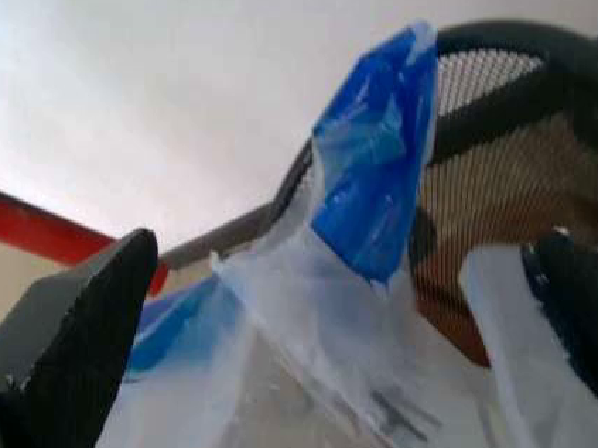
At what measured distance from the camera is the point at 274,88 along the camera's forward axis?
0.441 meters

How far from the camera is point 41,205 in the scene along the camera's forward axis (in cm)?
78.9

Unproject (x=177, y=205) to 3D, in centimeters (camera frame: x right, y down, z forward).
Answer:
(-18.6, -2.1, 70.0)

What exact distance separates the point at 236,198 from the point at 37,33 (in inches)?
11.47

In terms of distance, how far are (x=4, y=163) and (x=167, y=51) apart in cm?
40.0

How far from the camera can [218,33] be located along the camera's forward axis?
0.395 m

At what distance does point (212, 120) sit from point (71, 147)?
22.7 centimetres

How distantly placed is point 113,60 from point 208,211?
276 millimetres

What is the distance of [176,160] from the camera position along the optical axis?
58.4cm

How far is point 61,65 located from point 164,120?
109mm

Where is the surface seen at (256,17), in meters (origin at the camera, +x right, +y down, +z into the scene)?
(-0.035, -0.126, 0.375)

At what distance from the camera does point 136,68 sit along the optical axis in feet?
1.470

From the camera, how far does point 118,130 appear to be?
550 mm

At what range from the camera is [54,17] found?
0.408m

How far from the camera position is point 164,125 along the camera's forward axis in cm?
52.2

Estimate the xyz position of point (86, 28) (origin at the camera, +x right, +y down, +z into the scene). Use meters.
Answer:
(-0.192, -0.132, 0.415)

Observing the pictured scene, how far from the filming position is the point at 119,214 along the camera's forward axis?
0.767 m
